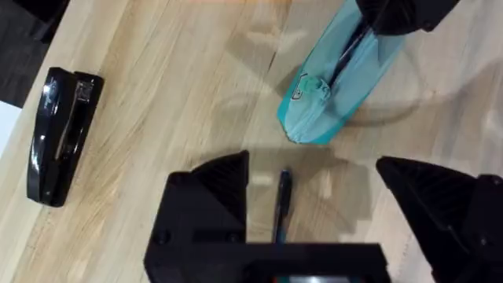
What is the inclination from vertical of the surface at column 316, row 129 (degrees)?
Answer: 21
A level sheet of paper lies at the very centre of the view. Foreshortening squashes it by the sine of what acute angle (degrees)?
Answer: 81
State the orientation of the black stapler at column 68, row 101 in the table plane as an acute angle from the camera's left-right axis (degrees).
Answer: 75
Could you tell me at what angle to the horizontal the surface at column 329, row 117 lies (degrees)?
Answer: 68
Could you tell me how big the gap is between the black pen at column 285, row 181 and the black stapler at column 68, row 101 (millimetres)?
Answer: 266
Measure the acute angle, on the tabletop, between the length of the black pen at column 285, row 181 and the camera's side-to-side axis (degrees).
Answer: 82
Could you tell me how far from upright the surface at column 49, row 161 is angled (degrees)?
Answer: 22
